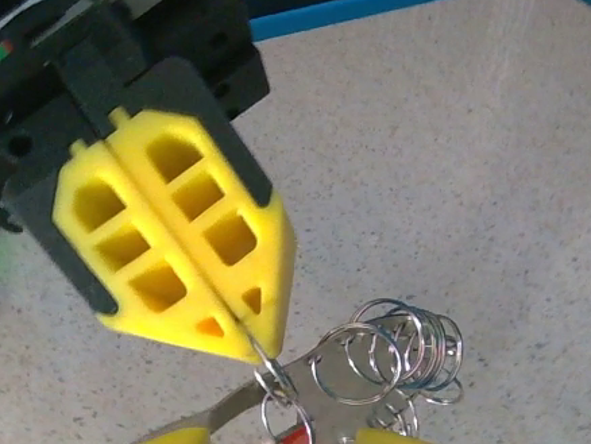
- depth excess of point (301, 3) over point (406, 64): 13 centimeters
- point (65, 300) range from camera: 37 centimeters
- point (369, 136) camera distance: 49 centimeters
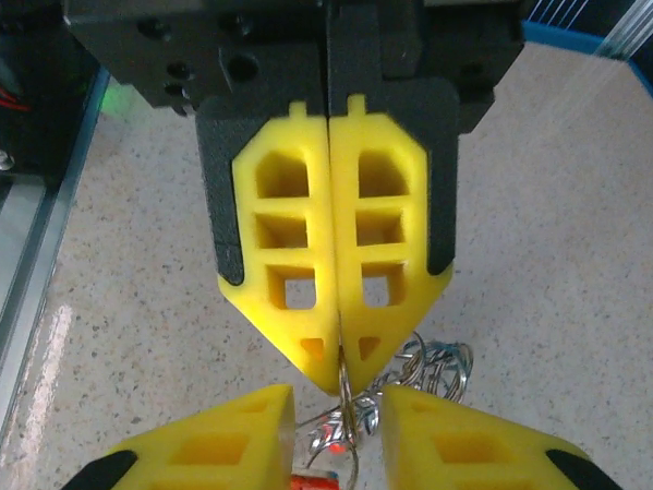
- depth excess of point (549, 204) over point (450, 87): 34 centimeters
- point (68, 402) range from camera: 24 centimeters
- point (304, 239) camera distance: 10 centimeters
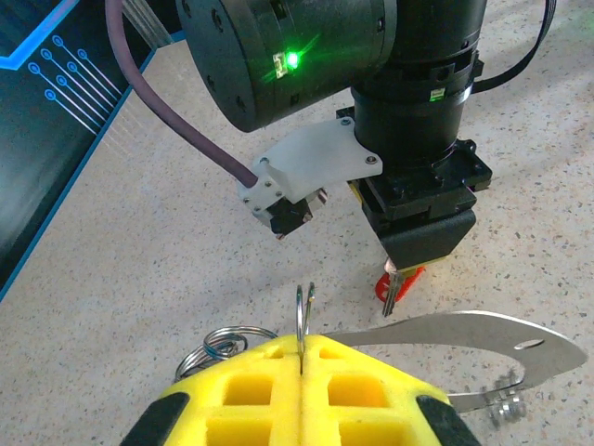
- depth excess of point (501, 57) over point (550, 250): 11 centimeters
- point (452, 397) range from camera: 22 centimeters
- point (477, 95) camera distance: 34 centimeters
